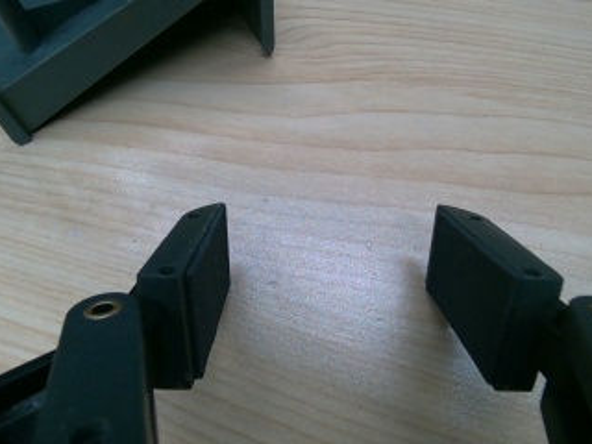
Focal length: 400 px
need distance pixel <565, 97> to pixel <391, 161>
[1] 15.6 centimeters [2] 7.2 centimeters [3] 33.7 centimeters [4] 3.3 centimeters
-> 2
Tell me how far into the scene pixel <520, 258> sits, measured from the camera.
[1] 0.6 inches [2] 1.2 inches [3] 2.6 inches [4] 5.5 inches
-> 3
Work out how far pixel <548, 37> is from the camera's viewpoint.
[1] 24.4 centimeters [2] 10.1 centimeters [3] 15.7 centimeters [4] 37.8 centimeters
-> 3
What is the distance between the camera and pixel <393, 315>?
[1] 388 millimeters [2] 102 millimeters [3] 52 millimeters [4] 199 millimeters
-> 2
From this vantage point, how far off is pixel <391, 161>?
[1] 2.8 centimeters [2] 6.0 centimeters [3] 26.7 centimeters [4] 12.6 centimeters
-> 4
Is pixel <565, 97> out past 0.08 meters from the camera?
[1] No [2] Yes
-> 2
